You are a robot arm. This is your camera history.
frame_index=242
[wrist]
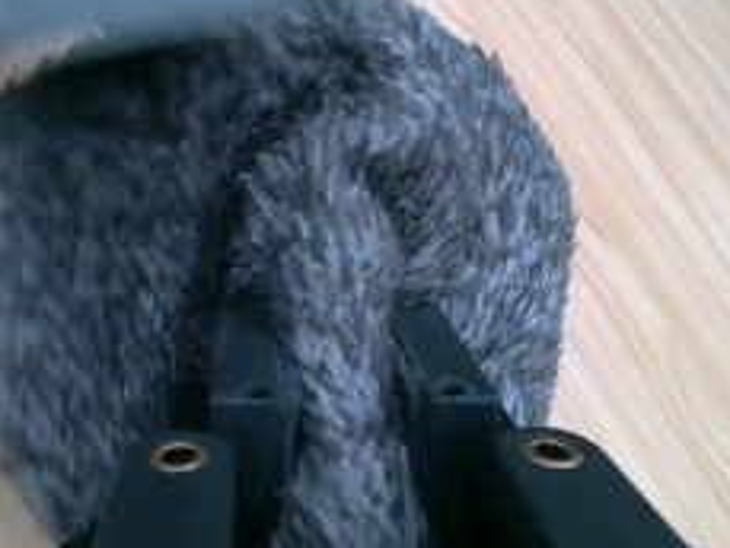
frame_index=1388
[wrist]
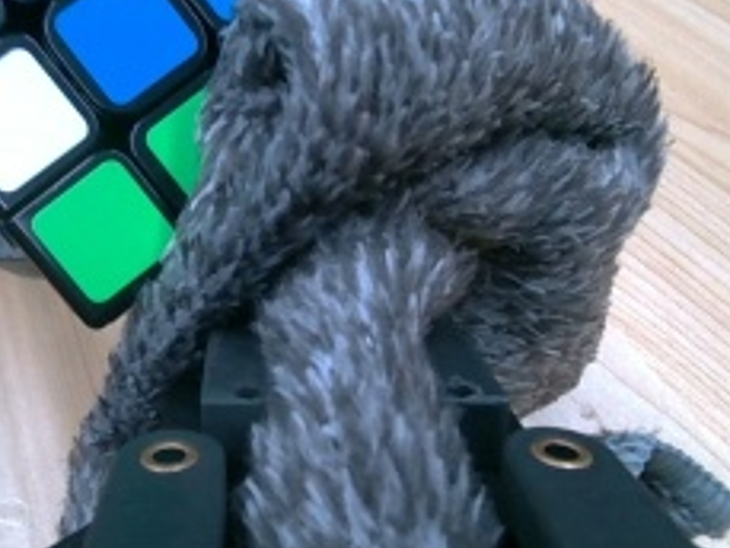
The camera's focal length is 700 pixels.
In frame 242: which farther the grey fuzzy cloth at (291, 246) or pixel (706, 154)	pixel (706, 154)
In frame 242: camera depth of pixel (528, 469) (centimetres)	6.8
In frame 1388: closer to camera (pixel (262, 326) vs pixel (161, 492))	pixel (161, 492)
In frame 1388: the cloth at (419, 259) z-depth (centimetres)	8.8
